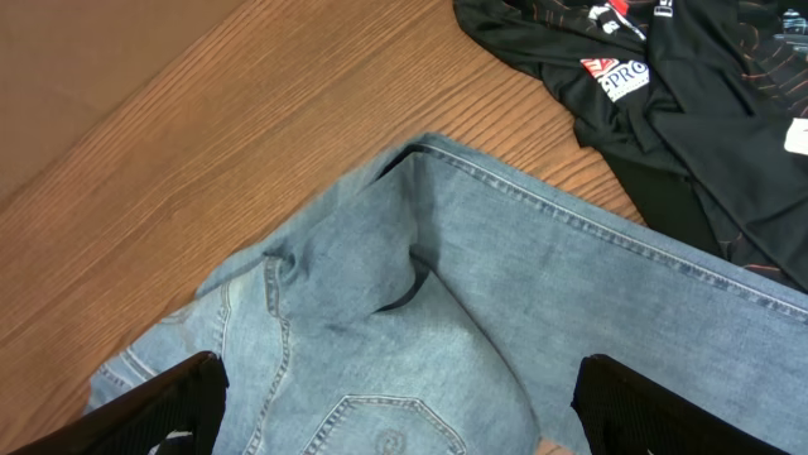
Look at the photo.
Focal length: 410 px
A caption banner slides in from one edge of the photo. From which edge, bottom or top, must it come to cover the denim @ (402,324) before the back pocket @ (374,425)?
top
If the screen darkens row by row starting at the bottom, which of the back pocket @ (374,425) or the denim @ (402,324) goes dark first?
the back pocket
